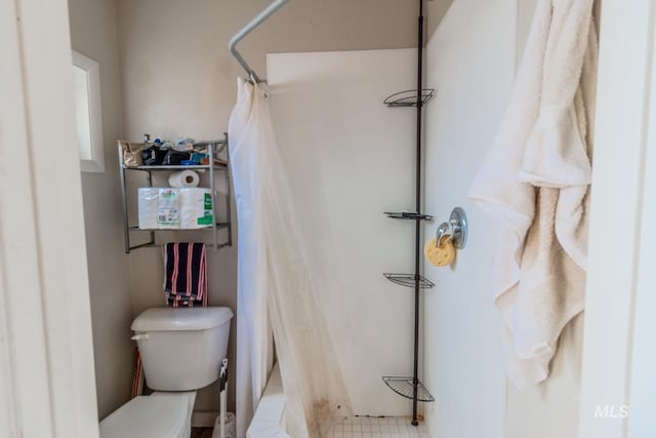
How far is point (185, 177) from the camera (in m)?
1.532
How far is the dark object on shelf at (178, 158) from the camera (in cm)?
147.9
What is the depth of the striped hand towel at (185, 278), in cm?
156.7
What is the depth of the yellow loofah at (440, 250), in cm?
111.4
